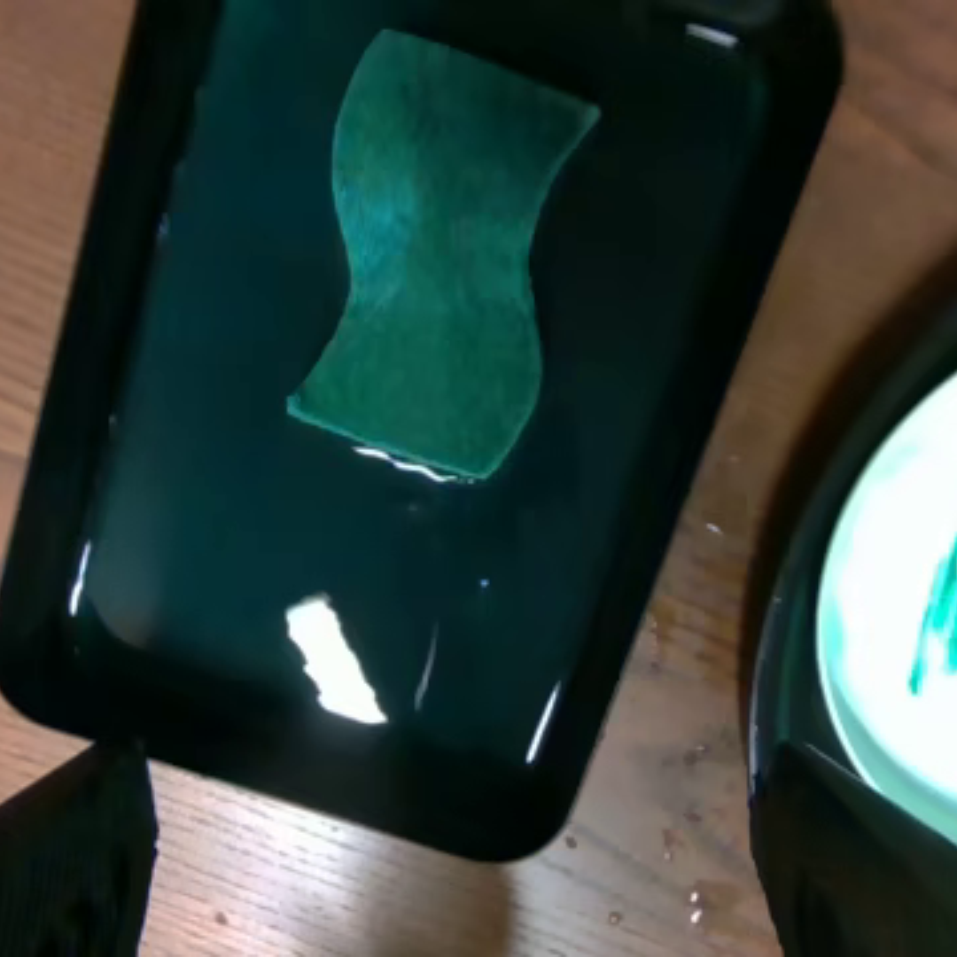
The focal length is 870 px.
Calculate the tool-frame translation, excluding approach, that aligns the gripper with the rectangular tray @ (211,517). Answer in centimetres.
You'd move 8.2 centimetres to the left and 6.7 centimetres down.
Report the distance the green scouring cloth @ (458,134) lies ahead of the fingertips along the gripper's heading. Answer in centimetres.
Roughly 19.0 centimetres.
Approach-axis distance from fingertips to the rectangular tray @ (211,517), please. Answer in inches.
Around 7.3 inches to go.
